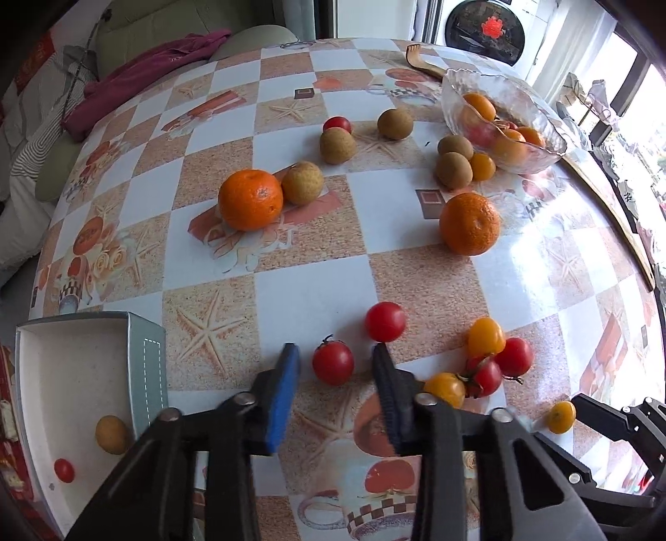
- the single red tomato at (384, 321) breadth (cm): 2.1
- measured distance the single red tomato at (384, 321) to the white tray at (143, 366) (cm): 12.5
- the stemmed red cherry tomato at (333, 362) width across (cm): 2.0
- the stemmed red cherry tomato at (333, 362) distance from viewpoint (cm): 11.0
